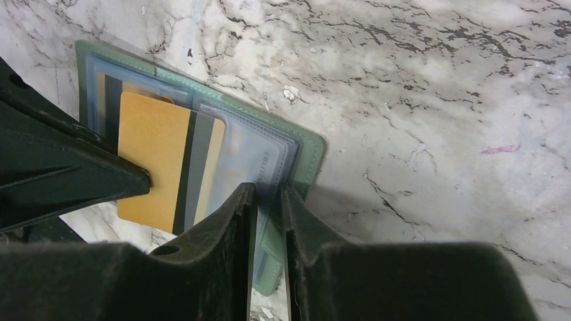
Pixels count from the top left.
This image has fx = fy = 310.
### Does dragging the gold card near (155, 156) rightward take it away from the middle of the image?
no

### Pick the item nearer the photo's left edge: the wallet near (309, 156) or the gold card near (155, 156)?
the gold card

